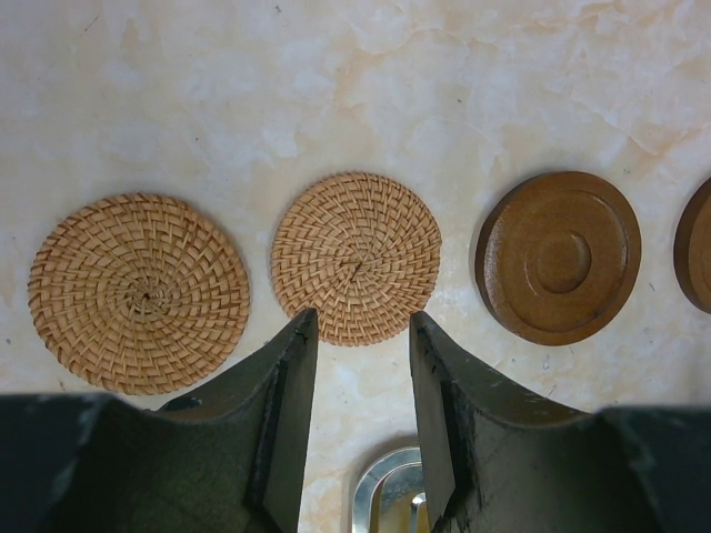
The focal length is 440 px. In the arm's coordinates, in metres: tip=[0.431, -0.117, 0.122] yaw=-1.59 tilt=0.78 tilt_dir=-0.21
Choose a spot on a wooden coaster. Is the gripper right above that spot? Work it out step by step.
Wooden coaster: pixel (559, 249)
Spot straight below the gripper: (333, 283)
Gap right in the picture ≈ 0.142 m
Gap up in the picture ≈ 0.017 m
Picture right, in the arm's axes = (cos(yaw), sin(yaw)) = (cos(-1.59), sin(-1.59)) = (-0.019, -1.000)
Picture up, in the arm's axes = (-sin(yaw), cos(yaw)) = (1.000, -0.019)
Move = gap right × picture right + gap up × picture up = 0.142 × (-0.019, -1.000) + 0.017 × (1.000, -0.019) = (0.014, -0.142) m
Target = tip + move = (0.431, -0.117) + (0.014, -0.142) = (0.445, -0.259) m
Length of the move = √(0.014² + (-0.142)²) = 0.143 m
Lined up (within 0.02 m)? 0.143 ≥ 0.02, so no
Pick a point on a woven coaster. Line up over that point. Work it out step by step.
Woven coaster: pixel (139, 288)
Spot straight below the gripper: (333, 283)
Gap right in the picture ≈ -0.102 m
Gap up in the picture ≈ 0.000 m
Picture right, in the arm's axes = (cos(yaw), sin(yaw)) = (cos(-1.59), sin(-1.59)) = (-0.019, -1.000)
Picture up, in the arm's axes = (-sin(yaw), cos(yaw)) = (1.000, -0.019)
Move = gap right × picture right + gap up × picture up = -0.102 × (-0.019, -1.000) + 0.000 × (1.000, -0.019) = (0.002, 0.102) m
Target = tip + move = (0.431, -0.117) + (0.002, 0.102) = (0.433, -0.015) m
Length of the move = √(0.002² + 0.102²) = 0.102 m
Lined up before the move (within 0.02 m)? 0.102 ≥ 0.02, so no
